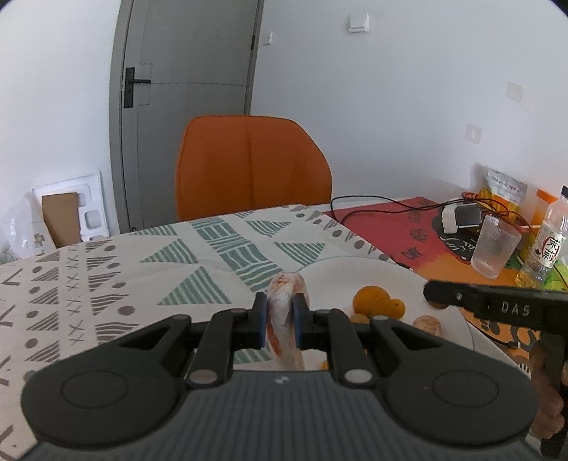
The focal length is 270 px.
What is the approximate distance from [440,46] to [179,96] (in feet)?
4.348

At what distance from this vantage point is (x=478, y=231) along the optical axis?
541 mm

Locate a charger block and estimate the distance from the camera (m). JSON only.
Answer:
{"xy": [458, 216], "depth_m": 0.507}

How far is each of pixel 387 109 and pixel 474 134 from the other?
34.0cm

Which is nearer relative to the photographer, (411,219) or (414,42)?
(411,219)

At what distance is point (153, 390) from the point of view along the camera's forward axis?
50 mm

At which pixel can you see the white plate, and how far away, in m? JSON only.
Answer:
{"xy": [340, 269], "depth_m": 0.302}

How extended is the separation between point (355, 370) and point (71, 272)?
361 mm

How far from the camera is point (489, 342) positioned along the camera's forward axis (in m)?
0.227

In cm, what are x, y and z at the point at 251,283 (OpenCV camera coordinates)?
(-3.6, 5.5, 30.5)

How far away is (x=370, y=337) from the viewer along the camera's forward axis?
0.305 feet

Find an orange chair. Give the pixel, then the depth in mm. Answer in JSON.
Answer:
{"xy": [248, 163], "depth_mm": 724}

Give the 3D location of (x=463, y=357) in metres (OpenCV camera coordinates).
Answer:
(0.053, 0.035, 0.057)

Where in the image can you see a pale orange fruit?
(428,325)

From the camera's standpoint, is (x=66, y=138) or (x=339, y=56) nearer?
(x=339, y=56)

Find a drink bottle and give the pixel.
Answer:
[547,241]

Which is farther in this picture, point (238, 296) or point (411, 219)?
point (411, 219)

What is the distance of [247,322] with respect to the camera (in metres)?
0.100

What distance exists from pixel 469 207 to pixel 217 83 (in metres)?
1.477

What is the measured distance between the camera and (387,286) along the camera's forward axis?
29.6 centimetres

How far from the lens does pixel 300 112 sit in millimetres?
1199

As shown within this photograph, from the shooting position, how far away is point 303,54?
1076 mm
